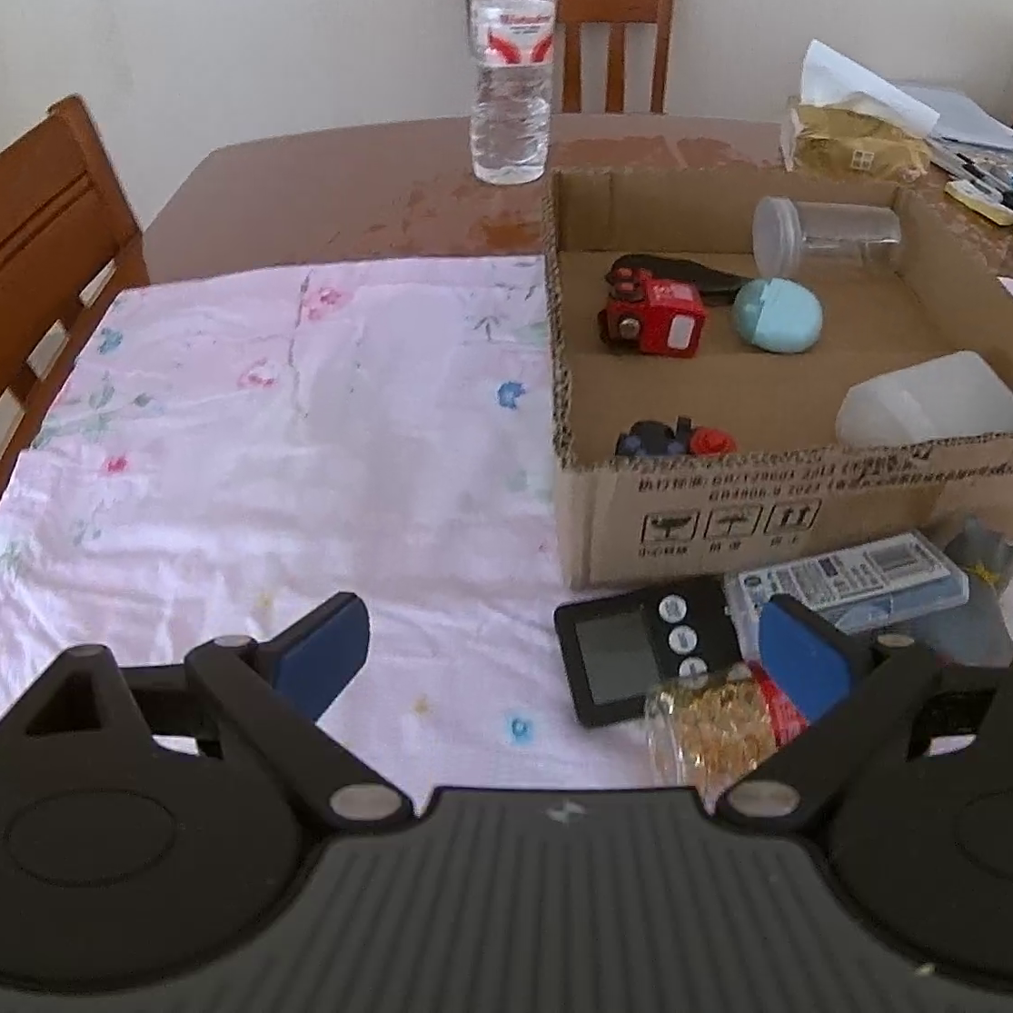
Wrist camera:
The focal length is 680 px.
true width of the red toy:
1.9in
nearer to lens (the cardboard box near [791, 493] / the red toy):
the cardboard box
